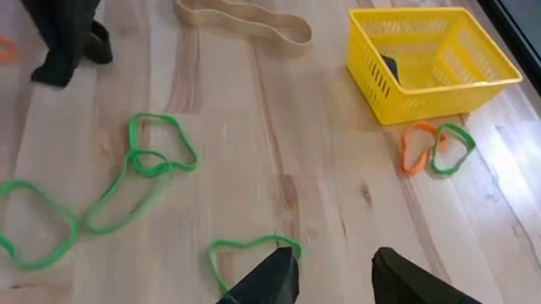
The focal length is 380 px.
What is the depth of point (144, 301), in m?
0.238
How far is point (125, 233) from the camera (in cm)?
25.7
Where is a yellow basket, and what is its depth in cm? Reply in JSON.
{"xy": [455, 69], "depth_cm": 43.0}
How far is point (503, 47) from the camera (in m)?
0.507
